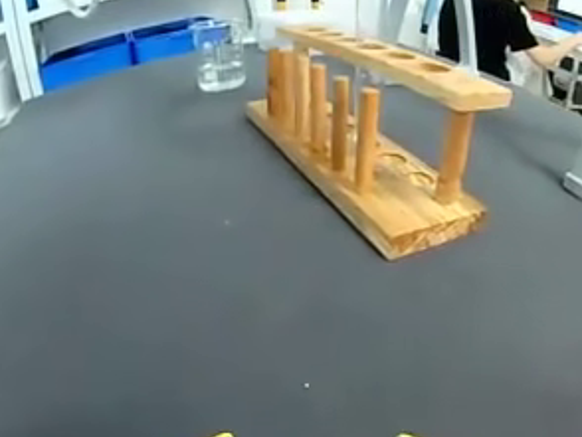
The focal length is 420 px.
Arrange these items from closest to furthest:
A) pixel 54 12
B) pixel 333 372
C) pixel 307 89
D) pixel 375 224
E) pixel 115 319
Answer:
pixel 333 372 < pixel 115 319 < pixel 375 224 < pixel 307 89 < pixel 54 12

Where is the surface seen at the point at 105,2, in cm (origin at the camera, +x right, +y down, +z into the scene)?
(-101.3, -122.6, 192.5)

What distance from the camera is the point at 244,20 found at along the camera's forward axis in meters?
2.275

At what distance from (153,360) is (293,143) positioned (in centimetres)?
18.7

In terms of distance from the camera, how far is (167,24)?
2.099 m

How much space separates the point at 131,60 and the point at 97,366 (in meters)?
1.778

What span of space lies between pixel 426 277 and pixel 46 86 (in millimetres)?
1856

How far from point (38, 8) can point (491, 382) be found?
2.058m

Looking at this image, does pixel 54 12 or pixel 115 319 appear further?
pixel 54 12

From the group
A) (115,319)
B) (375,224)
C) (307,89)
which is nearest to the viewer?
(115,319)

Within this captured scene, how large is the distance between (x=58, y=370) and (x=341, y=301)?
0.134 metres

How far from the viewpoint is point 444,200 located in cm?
22.1

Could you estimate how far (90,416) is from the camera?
139mm

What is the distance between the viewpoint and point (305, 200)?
258 mm

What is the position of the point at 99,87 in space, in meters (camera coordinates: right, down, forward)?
(-0.303, -0.219, 0.599)

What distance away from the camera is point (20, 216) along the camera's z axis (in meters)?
0.279

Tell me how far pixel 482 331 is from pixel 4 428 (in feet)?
0.705

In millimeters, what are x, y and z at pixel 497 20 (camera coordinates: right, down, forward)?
(767, -802, 1348)

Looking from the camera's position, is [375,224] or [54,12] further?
[54,12]

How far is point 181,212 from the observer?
0.257m

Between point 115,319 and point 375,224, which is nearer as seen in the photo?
point 115,319

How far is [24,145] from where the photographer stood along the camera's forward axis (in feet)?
1.386

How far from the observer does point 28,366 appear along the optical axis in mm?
160
